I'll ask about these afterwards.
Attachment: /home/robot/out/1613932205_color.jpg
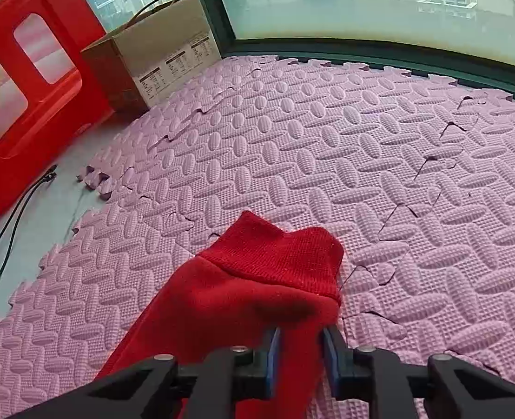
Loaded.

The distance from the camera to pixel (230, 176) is 11.8 inches.
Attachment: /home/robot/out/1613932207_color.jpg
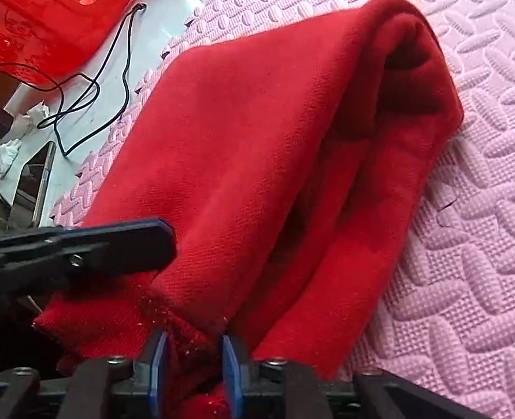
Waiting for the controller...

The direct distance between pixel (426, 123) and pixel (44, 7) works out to 25.6 inches.
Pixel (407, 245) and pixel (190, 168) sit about 4.5 inches from each other.
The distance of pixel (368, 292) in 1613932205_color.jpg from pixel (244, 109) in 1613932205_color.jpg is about 10.5 inches.
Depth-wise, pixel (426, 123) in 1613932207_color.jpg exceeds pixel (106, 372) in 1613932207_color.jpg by 4.6 inches.
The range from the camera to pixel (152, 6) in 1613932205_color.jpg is 22.7 inches.
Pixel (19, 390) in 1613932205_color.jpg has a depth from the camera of 8.1 inches.
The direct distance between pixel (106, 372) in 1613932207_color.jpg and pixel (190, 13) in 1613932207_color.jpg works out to 21.2 inches.
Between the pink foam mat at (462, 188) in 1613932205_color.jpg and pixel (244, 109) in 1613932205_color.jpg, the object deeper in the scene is pixel (244, 109) in 1613932205_color.jpg.
